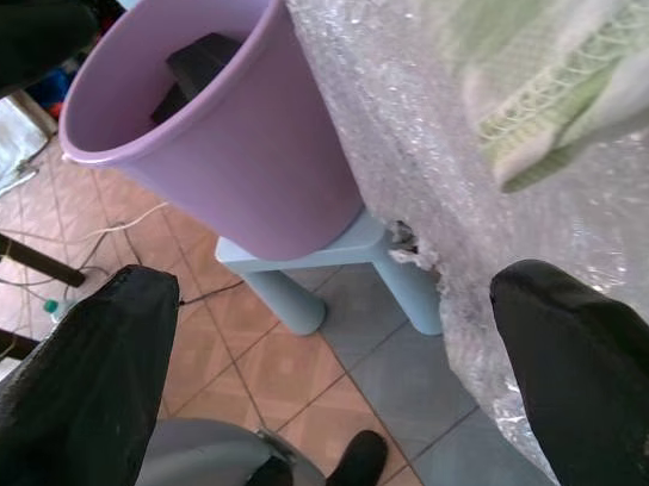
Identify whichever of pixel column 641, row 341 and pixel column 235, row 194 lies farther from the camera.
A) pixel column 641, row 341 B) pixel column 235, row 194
B

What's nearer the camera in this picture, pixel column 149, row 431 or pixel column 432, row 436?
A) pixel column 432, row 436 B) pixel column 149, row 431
B

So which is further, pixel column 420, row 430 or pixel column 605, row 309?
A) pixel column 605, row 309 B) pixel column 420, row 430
B

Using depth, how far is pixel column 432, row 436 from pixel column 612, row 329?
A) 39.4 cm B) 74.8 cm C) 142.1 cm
B

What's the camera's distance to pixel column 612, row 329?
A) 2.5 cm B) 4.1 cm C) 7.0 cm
C

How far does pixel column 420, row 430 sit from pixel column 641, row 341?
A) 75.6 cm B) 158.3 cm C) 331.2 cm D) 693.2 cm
A

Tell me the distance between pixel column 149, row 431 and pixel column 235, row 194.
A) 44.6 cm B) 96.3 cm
A

